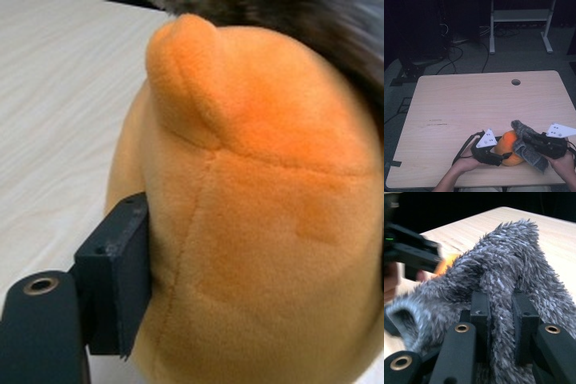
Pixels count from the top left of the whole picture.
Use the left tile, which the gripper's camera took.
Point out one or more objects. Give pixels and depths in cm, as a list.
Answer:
- orange plush toy (262, 160): 7.2 cm

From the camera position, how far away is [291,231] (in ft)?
0.238

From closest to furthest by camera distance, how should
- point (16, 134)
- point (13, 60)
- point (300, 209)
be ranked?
point (300, 209), point (16, 134), point (13, 60)

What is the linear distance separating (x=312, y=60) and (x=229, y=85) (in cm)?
2.2

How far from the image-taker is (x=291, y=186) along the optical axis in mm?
71

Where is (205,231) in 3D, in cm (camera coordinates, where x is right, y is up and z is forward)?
(0.3, -0.9, 7.6)

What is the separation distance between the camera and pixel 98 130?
28.4 cm

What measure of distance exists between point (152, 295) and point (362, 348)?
0.179 feet

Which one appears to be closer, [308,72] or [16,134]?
[308,72]

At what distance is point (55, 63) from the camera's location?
1.198 ft

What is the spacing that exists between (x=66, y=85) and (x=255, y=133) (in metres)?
0.304

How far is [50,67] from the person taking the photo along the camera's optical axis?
35.8cm

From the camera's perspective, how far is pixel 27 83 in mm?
338

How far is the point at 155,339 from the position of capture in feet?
0.279

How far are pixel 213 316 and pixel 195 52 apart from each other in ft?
0.185

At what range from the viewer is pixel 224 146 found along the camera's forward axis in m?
0.073

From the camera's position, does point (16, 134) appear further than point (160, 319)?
Yes

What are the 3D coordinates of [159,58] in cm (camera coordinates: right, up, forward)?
(-0.6, 2.7, 7.2)
